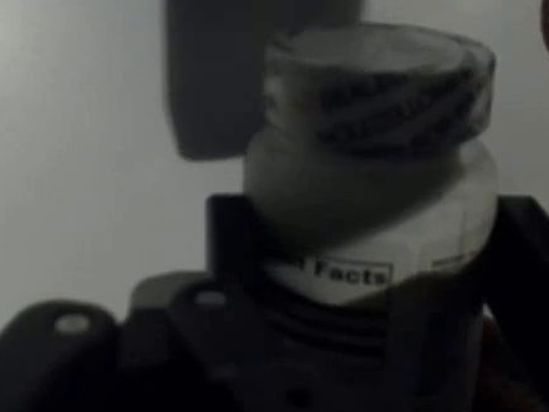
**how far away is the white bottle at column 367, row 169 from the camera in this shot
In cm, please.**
14.4 cm

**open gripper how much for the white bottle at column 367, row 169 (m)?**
0.041 m

